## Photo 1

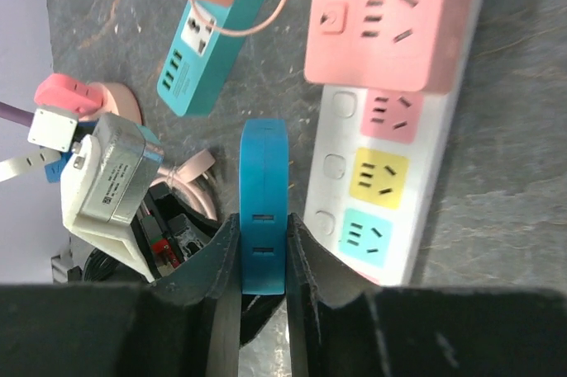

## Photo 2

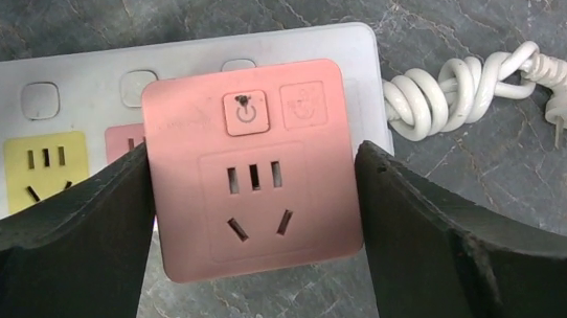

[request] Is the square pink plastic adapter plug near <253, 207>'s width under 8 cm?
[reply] yes
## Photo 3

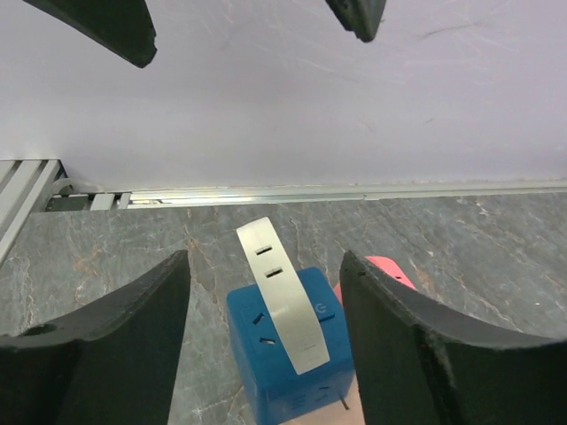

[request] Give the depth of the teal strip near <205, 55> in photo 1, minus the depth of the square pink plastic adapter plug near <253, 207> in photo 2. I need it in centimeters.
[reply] 16.9
